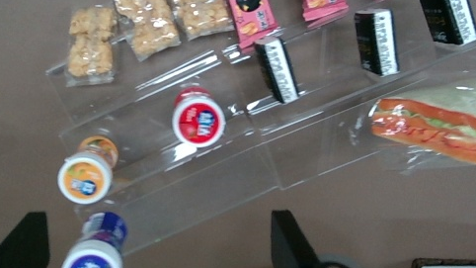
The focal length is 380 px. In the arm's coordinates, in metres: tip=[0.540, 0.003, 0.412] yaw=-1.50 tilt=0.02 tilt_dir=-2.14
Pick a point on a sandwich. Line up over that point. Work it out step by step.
Sandwich: pixel (449, 120)
Where the gripper would land: (177, 80)
Offset right in the picture: about 0.256 m
Offset up in the picture: about -0.014 m
Picture right, in the arm's axes = (cos(yaw), sin(yaw)) = (cos(-1.50), sin(-1.50)) = (0.071, -0.997)
Picture up, in the arm's axes = (-sin(yaw), cos(yaw)) = (0.997, 0.071)
Move = offset right * picture right + offset up * picture up = 0.256 * (0.071, -0.997) + (-0.014) * (0.997, 0.071) = (0.004, -0.256) m
Goal = tip + move = (0.540, 0.003) + (0.004, -0.256) = (0.544, -0.253) m
Distance to move = sqrt(0.004^2 + (-0.256)^2) = 0.256 m
Lined up to begin with (within 0.02 m)? 0.256 >= 0.02, so no
